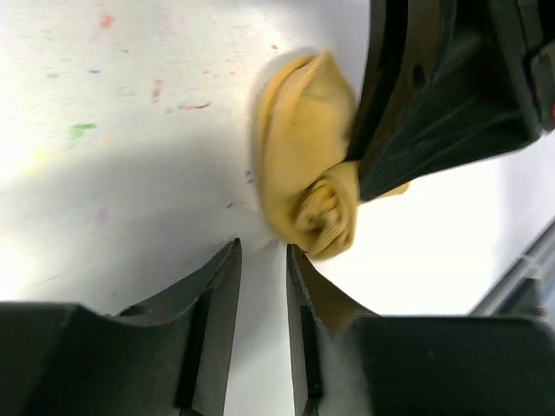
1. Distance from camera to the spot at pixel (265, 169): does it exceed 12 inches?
No.
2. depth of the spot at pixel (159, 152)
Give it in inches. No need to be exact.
5 inches.
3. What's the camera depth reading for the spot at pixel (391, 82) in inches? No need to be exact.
5 inches.
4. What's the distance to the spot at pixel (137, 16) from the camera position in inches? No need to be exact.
5 inches.
